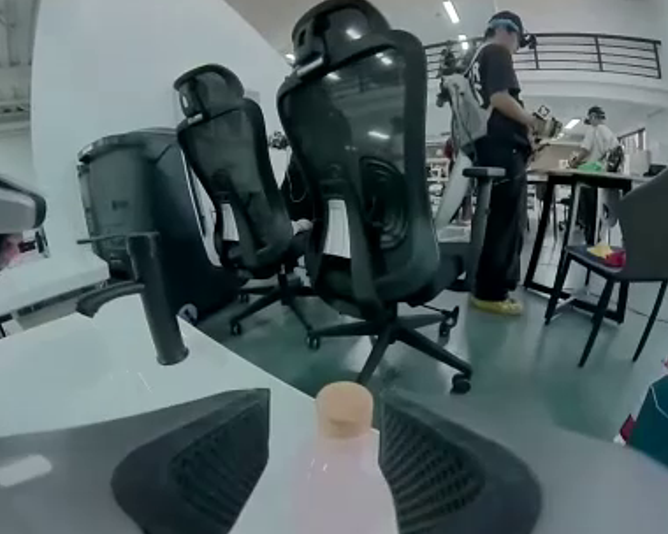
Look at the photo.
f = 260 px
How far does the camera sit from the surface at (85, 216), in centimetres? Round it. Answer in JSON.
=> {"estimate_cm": 117}
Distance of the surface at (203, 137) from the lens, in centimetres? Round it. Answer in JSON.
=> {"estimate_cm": 89}
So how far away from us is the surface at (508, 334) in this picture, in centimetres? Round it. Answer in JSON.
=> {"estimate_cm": 112}
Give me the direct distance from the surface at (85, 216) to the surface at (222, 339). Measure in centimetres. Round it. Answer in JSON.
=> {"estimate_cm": 110}
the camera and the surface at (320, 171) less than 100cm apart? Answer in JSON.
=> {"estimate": true}
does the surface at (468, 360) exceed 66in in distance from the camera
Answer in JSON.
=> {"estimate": false}
